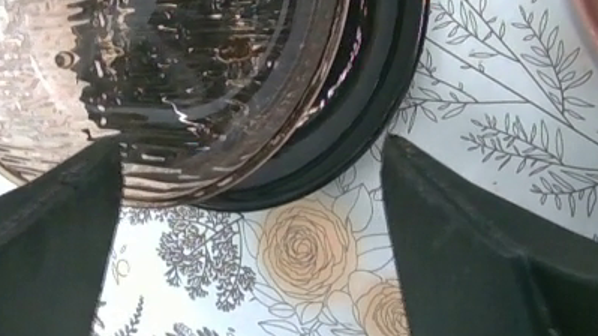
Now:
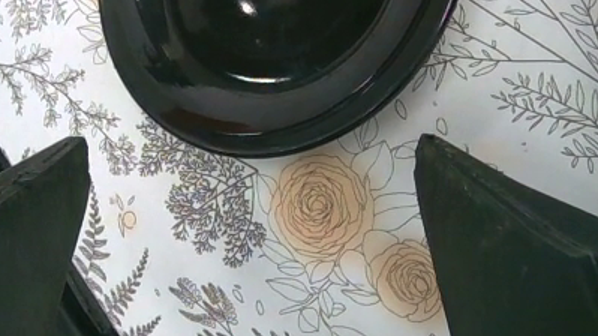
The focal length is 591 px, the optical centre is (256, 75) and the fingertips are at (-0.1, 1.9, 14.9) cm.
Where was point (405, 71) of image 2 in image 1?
[380, 117]
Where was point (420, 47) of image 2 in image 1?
[392, 92]
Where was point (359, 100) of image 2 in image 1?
[340, 149]
